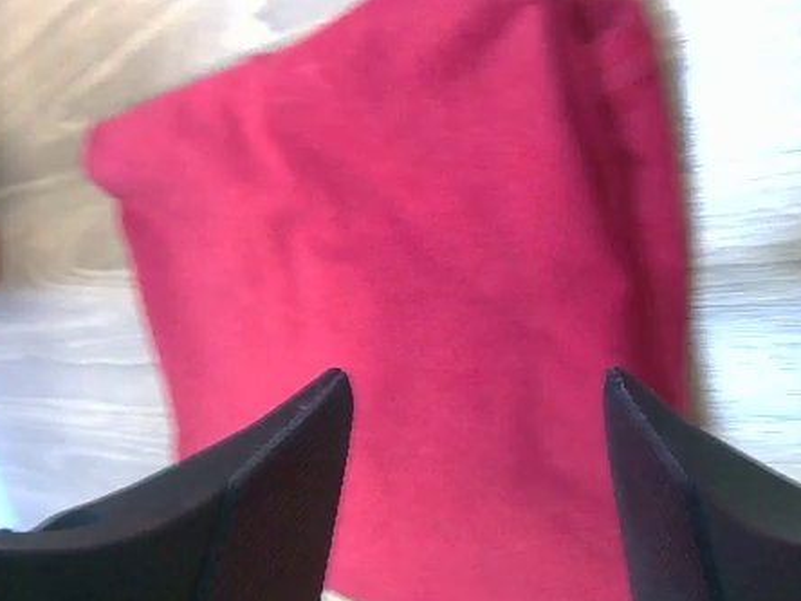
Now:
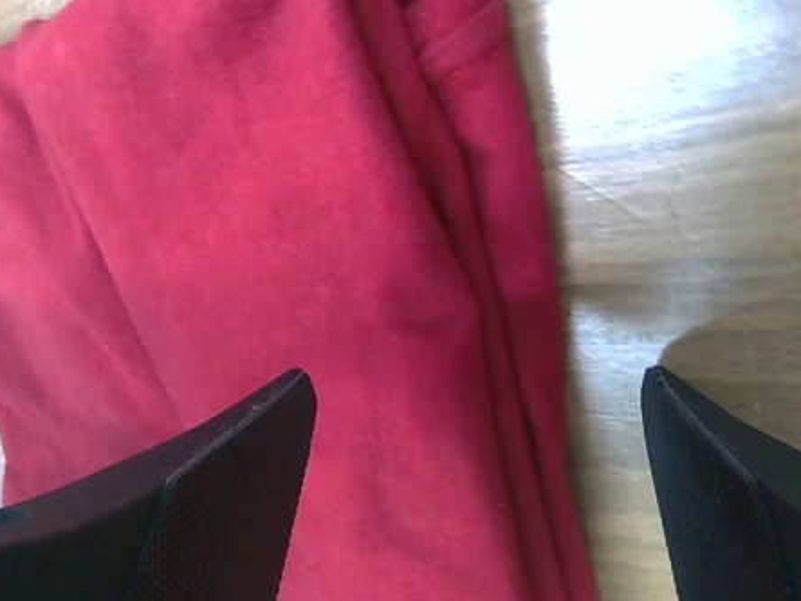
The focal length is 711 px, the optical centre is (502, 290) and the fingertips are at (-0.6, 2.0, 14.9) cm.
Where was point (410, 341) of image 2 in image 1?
[563, 308]
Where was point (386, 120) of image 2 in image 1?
[571, 128]
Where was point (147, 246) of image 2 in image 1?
[346, 237]
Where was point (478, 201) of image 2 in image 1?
[632, 195]
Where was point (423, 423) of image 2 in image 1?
[576, 376]
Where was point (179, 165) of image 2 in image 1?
[390, 161]
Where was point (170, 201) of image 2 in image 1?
[377, 191]
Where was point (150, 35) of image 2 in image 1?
[393, 57]
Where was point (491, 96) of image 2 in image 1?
[645, 113]
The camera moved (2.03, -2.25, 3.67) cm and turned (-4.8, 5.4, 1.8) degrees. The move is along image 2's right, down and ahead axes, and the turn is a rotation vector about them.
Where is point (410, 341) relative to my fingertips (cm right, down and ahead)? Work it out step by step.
Same point in image 1: (563, 308)
Lens distortion: small
Corrected for the turn = (563, 308) rotated by (4.8, -5.4, -1.8) degrees = (495, 248)
Disparity in y = 248 - 341 = -93 px
Pixels from centre = 248 - 290 = -42 px
Depth = (focal length * move down - pixels from centre * move ahead) / disparity = (711 * (-2.25) - (-42) * 3.67) / (-93) = (-1599.75 - (-154.14)) / (-93) = -1445.61 / (-93) = 15.5 cm
Right of the camera = (x - centre x) * depth / focal length = (410 - 502) * 15.5 / 711 = -2.0 cm
Down from the camera = (y - centre y) * depth / focal length = (341 - 290) * 15.5 / 711 = 1.1 cm
Offset = (right, down, depth) - fingertips = (-2.0, 1.1, 15.5) - (-0.6, 2.0, 14.9) = (-1.4, -0.9, 0.6) cm
Between the fingers? maybe
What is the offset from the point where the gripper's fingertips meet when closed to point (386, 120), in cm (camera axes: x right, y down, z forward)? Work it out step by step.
Same point in image 1: (571, 128)
Lens distortion: small
Corrected for the turn = (571, 128) rotated by (4.8, -5.4, -1.8) degrees = (498, 64)
Disparity in x = 498 - 386 = 112 px
Pixels from centre = 498 - 502 = -4 px
Depth = (focal length * move right - pixels from centre * move ahead) / disparity = (711 * 2.03 - (-4) * 3.67) / 112 = (1443.33 - (-14.68)) / 112 = 1458.01 / 112 = 13.0 cm
Right of the camera = (x - centre x) * depth / focal length = (386 - 502) * 13.0 / 711 = -2.1 cm
Down from the camera = (y - centre y) * depth / focal length = (120 - 290) * 13.0 / 711 = -3.1 cm
Offset = (right, down, depth) - fingertips = (-2.1, -3.1, 13.0) - (-0.6, 2.0, 14.9) = (-1.5, -5.1, -1.9) cm
Between the fingers? no
